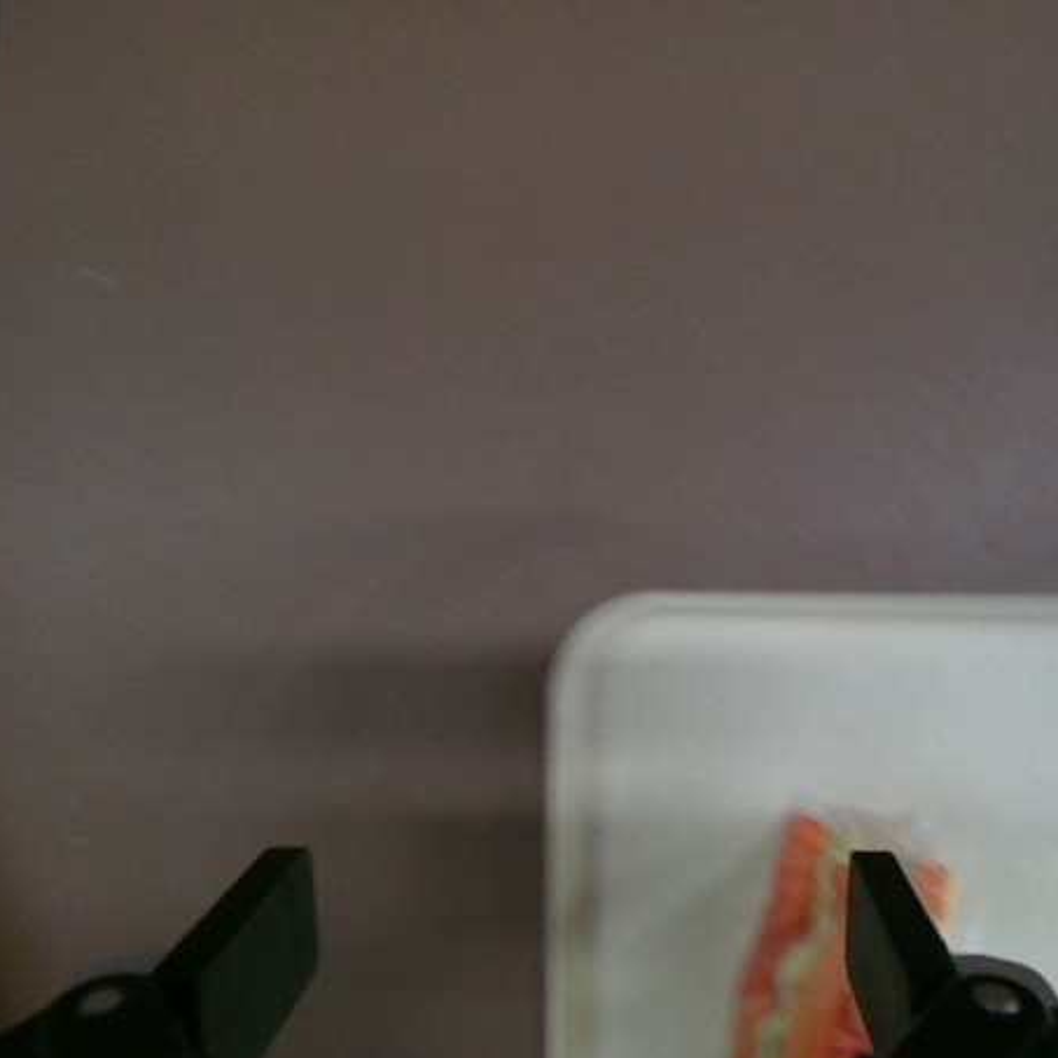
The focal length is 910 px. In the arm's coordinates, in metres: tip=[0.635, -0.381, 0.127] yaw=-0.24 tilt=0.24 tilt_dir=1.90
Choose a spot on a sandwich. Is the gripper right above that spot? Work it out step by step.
Sandwich: pixel (802, 984)
Where the gripper would land: (665, 751)
Offset right in the picture ~ 0.041 m
Offset up in the picture ~ -0.057 m
Picture right, in the arm's axes = (cos(yaw), sin(yaw)) = (cos(-0.24), sin(-0.24)) = (0.971, -0.238)
Picture up, in the arm's axes = (-sin(yaw), cos(yaw)) = (0.238, 0.971)
Move = offset right * picture right + offset up * picture up = 0.041 * (0.971, -0.238) + (-0.057) * (0.238, 0.971) = (0.026, -0.065) m
New position = tip + move = (0.635, -0.381) + (0.026, -0.065) = (0.661, -0.446) m
Length of the move = sqrt(0.026**2 + (-0.065)**2) = 0.070 m
Lined up (within 0.02 m)? 0.070 >= 0.02, so no
